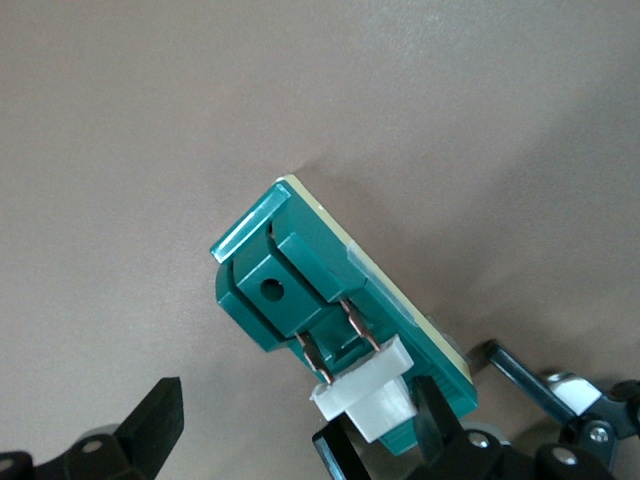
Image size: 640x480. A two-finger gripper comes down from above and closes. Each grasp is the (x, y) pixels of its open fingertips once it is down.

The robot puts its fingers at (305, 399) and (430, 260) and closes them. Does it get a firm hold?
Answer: Yes

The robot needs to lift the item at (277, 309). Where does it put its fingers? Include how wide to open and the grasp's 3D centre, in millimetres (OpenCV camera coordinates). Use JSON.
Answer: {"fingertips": [[287, 362], [402, 266]], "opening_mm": 67, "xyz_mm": [8, 32, 163]}

